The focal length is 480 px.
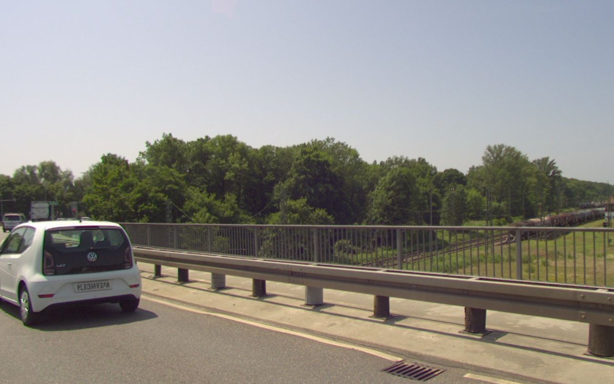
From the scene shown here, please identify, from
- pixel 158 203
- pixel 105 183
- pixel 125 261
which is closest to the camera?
pixel 125 261

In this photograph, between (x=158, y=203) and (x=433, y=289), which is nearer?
(x=433, y=289)

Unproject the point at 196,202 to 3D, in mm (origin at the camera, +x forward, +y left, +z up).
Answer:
(78328, 17898, -1648)

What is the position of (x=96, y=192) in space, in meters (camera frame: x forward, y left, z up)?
(76.43, 33.09, -0.16)

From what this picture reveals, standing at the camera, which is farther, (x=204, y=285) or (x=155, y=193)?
(x=155, y=193)

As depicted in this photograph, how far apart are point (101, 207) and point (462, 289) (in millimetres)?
49738

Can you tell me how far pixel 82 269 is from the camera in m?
6.04

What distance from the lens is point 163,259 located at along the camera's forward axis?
6787 millimetres

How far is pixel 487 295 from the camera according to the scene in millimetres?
48271

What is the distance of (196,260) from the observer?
9080 millimetres

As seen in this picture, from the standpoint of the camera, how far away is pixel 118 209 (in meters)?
70.3

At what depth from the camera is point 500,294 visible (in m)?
48.2

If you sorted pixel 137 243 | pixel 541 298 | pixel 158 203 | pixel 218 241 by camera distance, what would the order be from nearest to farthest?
pixel 137 243 → pixel 218 241 → pixel 541 298 → pixel 158 203

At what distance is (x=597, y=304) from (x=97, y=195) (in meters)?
66.3

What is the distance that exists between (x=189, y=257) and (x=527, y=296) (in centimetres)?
4525

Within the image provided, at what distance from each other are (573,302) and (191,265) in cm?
4402

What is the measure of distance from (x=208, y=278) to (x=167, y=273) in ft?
12.7

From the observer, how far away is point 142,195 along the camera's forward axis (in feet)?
238

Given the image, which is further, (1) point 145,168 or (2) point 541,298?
(1) point 145,168

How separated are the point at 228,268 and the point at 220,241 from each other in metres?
5.63

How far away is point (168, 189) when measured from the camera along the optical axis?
78.4 meters

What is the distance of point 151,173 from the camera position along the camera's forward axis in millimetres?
79280

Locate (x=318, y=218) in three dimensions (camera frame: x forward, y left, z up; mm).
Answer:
(79116, -1851, -4260)
